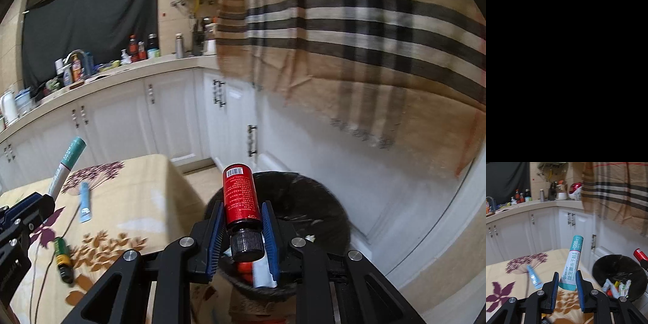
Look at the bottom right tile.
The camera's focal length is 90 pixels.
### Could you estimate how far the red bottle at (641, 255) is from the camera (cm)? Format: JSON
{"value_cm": 16.4}

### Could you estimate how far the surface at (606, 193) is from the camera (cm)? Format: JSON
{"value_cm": 40.9}

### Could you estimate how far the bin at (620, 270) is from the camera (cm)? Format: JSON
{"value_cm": 45.8}

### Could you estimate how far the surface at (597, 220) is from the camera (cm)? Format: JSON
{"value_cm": 60.0}

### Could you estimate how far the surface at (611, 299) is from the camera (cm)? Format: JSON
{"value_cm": 6.5}

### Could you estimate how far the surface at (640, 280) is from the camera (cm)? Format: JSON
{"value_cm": 31.4}

